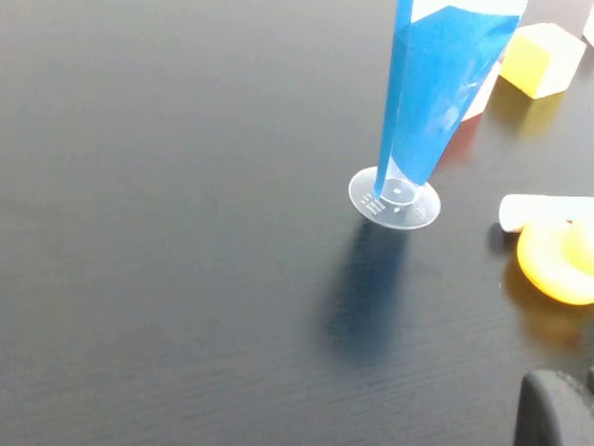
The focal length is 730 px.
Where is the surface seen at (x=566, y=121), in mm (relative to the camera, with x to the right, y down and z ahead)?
(185, -70, 506)

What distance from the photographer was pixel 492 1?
1.011ft

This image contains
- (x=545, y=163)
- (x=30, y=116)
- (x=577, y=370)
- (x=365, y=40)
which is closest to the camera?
(x=577, y=370)

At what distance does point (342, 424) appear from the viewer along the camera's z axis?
28.7 centimetres

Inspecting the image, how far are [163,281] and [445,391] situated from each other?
0.133 m

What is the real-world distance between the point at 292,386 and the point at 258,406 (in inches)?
0.70

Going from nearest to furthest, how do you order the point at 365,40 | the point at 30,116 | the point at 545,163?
the point at 30,116 < the point at 545,163 < the point at 365,40

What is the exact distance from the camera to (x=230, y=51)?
50.3 cm

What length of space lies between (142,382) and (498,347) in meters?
0.159

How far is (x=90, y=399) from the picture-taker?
0.278 metres

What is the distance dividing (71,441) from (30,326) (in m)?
0.059

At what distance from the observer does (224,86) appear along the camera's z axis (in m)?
0.468

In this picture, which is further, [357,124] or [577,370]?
[357,124]

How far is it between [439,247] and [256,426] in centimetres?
14.9

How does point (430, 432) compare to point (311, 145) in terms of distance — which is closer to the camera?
point (430, 432)

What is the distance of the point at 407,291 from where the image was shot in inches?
13.85

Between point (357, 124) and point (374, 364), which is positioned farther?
point (357, 124)

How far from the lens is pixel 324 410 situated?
11.47 inches

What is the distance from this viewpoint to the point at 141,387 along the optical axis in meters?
0.286

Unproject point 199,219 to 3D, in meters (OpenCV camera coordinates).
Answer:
(-0.049, -0.002, 0.367)

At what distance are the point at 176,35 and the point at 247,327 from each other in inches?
10.42

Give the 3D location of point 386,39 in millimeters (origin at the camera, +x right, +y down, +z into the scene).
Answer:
(67, -139, 557)

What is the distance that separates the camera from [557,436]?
3.65 inches
